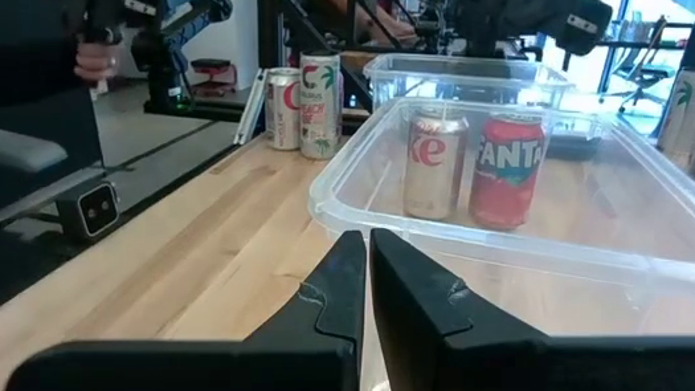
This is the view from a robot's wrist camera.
closest to lens, the point at column 301, row 131 or the point at column 249, row 320	point at column 249, row 320
closest to lens, the point at column 651, row 36 or the point at column 171, row 289	point at column 171, row 289
closest to lens, the point at column 440, row 298 or the point at column 543, row 129	point at column 440, row 298
range the point at column 301, row 131 to the point at column 651, row 36 (m)	3.989
distance from the point at column 171, row 289 to the point at column 440, row 298 (m)	0.340
the point at column 344, row 187 camera range (m)	0.240
the point at column 543, row 129 / the point at column 249, row 320 distance (m)	0.292
